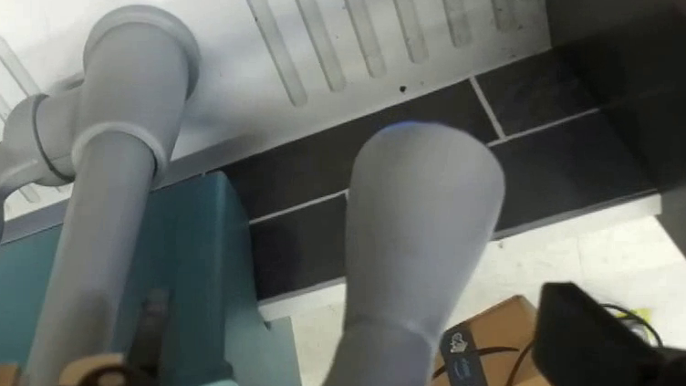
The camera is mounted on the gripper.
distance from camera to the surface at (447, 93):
0.32 metres
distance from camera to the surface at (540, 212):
0.25 metres
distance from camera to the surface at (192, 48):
0.29 metres
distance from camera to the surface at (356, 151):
0.31 metres
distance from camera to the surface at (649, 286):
0.41 metres
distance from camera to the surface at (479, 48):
0.31 metres
